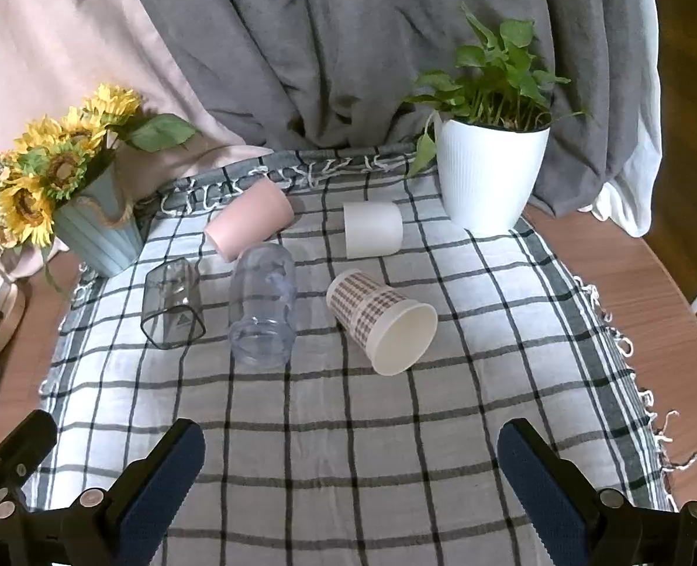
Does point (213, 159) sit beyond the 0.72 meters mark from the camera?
no

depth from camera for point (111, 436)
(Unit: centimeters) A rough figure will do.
approximately 30 centimeters

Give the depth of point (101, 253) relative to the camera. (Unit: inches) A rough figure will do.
approximately 18 inches

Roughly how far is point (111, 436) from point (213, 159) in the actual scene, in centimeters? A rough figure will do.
approximately 46 centimeters

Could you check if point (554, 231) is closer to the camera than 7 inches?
no

